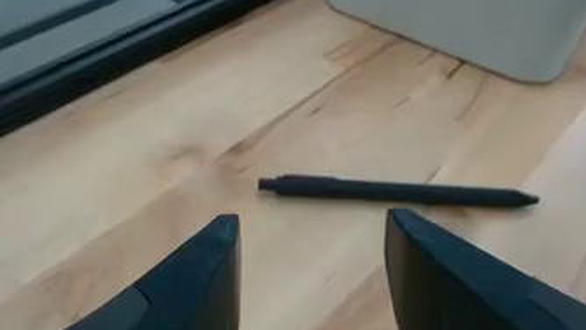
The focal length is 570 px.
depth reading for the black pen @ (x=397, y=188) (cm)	29.8
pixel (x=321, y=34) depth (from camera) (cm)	40.9
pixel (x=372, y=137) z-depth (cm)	33.4
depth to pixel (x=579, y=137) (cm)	35.1
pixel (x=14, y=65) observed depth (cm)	163.7
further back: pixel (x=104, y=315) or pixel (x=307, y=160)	pixel (x=307, y=160)
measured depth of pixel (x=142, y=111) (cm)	33.2
